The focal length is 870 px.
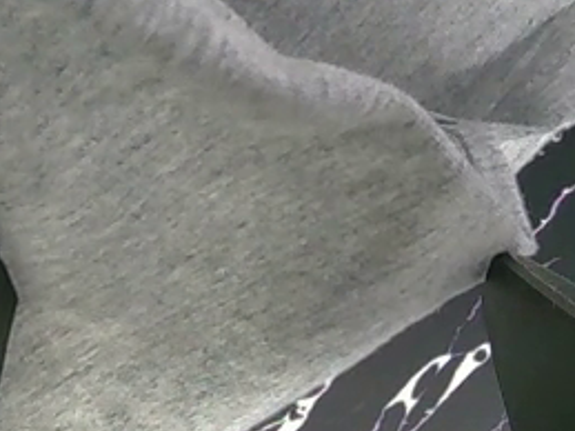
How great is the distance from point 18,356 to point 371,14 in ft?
0.283

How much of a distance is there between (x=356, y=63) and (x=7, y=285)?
7.4cm

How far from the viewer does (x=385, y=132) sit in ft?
0.462

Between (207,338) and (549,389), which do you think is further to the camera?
(207,338)

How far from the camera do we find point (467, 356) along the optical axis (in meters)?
0.258

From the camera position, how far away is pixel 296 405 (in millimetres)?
229

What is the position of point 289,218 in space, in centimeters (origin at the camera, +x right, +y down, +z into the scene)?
(0.0, 0.0, 14.7)

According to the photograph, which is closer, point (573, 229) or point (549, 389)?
point (549, 389)

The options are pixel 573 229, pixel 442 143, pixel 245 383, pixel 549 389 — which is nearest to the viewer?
pixel 549 389

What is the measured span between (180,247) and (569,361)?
0.062m

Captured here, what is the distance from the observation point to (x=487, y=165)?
0.161 m

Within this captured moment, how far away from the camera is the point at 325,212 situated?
14.8 centimetres

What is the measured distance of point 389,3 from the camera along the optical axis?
156 mm

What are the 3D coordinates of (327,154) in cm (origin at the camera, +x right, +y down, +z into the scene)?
(0.6, -1.0, 14.1)

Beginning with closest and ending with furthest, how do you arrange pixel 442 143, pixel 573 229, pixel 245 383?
pixel 442 143
pixel 245 383
pixel 573 229

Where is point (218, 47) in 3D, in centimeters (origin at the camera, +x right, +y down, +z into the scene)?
(-1.0, -2.4, 12.1)

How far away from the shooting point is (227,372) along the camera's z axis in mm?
163

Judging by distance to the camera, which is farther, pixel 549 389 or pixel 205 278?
pixel 205 278

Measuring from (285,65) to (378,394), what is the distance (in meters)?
0.140

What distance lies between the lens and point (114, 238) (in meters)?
0.138

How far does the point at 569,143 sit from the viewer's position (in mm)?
215

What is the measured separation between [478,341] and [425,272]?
0.103 meters

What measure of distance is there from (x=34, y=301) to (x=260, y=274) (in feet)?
0.126
